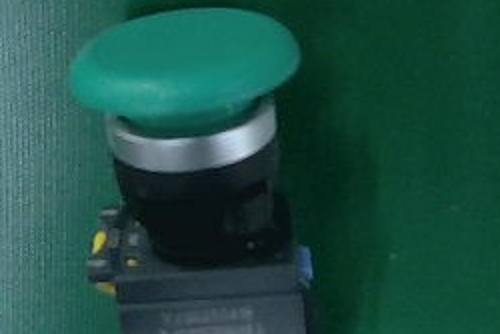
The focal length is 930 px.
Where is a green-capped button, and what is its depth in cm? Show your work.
Position in the image: (185, 71)
Opposite edges: (71, 72), (293, 72)
Size in the image = 293 - 71 = 222 px
Physical size: about 3.7 cm
Depth = focal length * physical size / size in the image = 930 * 3.7 / 222 = 15.5 cm
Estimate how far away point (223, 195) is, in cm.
15.2
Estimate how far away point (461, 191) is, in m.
0.177
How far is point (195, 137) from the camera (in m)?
0.150
